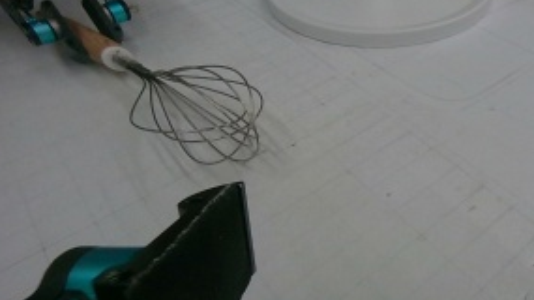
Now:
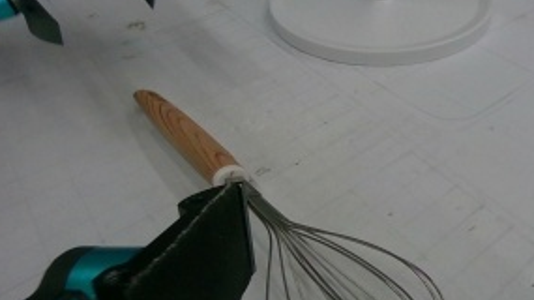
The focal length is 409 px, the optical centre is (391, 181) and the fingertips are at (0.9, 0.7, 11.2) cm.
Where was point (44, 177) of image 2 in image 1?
[35, 159]
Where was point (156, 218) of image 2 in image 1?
[150, 200]
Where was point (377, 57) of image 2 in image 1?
[375, 38]
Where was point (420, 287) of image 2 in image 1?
[419, 267]
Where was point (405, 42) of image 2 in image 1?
[404, 23]
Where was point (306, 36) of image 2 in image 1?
[303, 18]
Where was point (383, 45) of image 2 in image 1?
[381, 27]
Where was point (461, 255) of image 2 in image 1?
[461, 235]
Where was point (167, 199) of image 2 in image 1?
[162, 181]
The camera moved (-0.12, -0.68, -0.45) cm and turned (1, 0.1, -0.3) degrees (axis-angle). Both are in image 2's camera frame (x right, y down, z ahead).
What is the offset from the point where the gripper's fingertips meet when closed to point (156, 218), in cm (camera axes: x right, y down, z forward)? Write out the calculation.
Match in image 1: (150, 200)
Lens distortion: small
With the camera's turn undone = (150, 200) rotated by (-1, -0.1, 0.3) degrees = (149, 206)
Shift in y = 206 - 218 = -12 px
Pixels from centre = 206 - 181 = 25 px
Depth = (focal length * move down - pixels from centre * move ahead) / shift = (409 * (-0.68) - 25 * (-0.45)) / (-12) = (-278.12 - (-11.25)) / (-12) = -266.87 / (-12) = 22.2 cm
Right of the camera = (x - centre x) * depth / focal length = (156 - 391) * 22.2 / 409 = -12.8 cm
Down from the camera = (y - centre y) * depth / focal length = (218 - 181) * 22.2 / 409 = 2.0 cm
Offset = (right, down, depth) - fingertips = (-12.8, 2.0, 22.2) - (0.9, 0.7, 11.2) = (-13.7, 1.3, 11.0) cm
If I closed now, would that point be between the fingertips? no
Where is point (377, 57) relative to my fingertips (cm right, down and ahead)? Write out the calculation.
Match in image 1: (375, 38)
Lens distortion: small
With the camera's turn undone = (375, 38) rotated by (-1, -0.1, 0.3) degrees = (375, 46)
Shift in y = 46 - 57 = -11 px
Pixels from centre = 46 - 181 = -135 px
Depth = (focal length * move down - pixels from centre * move ahead) / shift = (409 * (-0.68) - (-135) * (-0.45)) / (-11) = (-278.12 - 60.75) / (-11) = -338.87 / (-11) = 30.8 cm
Right of the camera = (x - centre x) * depth / focal length = (377 - 391) * 30.8 / 409 = -1.1 cm
Down from the camera = (y - centre y) * depth / focal length = (57 - 181) * 30.8 / 409 = -9.3 cm
Offset = (right, down, depth) - fingertips = (-1.1, -9.3, 30.8) - (0.9, 0.7, 11.2) = (-2.0, -10.0, 19.6) cm
If I closed now, would that point be between the fingertips? no
